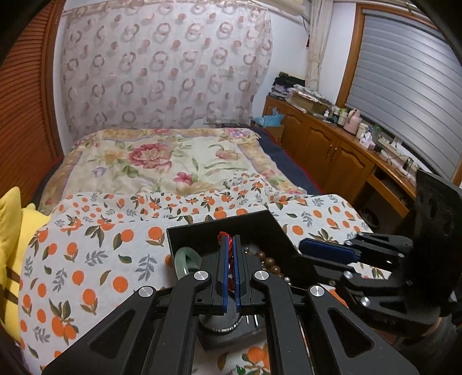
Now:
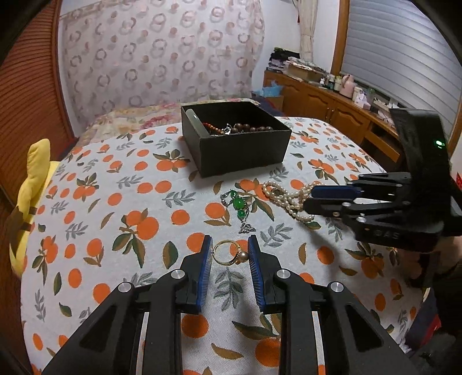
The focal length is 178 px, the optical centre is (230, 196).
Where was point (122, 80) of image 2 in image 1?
[118, 92]
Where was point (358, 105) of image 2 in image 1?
[363, 145]
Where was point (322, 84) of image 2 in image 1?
[326, 116]
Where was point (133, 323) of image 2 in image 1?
on the gripper
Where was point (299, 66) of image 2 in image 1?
[305, 96]
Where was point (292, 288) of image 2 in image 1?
on the gripper
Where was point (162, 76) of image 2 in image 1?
[159, 92]
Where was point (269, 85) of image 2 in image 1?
[270, 113]
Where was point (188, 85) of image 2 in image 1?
[185, 106]
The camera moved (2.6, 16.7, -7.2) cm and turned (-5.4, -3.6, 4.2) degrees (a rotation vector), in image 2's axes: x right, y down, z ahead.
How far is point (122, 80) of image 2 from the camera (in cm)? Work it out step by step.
Match in image 1: (118, 92)
Lens distortion: too large to triangulate
Estimated depth ≈ 133.7 cm
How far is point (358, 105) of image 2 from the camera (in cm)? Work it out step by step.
Match in image 1: (363, 145)
Lens distortion: too large to triangulate
Estimated depth ≈ 102.3 cm
